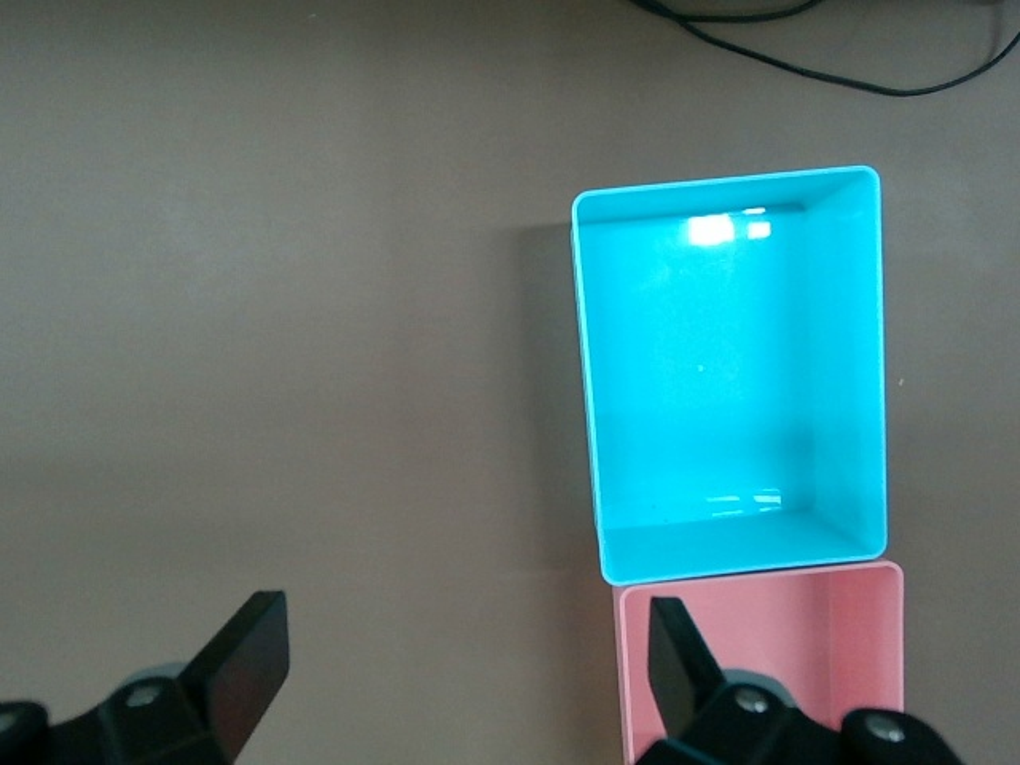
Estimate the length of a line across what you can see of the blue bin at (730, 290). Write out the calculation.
Physical span: about 25.1 cm
Edge pixels: (585, 388), (881, 364)
Apparent span = sqrt((881 - 585)^2 + (388 - 364)^2) = 297 px
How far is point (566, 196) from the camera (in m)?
0.58
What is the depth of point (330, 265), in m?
0.58
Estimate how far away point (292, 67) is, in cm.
56.3
